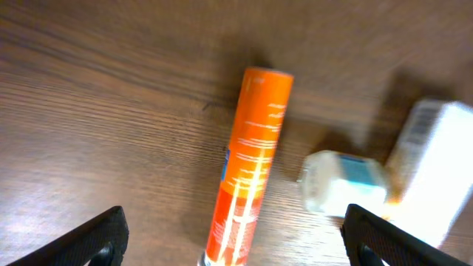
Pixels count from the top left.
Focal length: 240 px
The distance from the fingertips to the orange tube at pixel (267,84) is 7.4 cm.
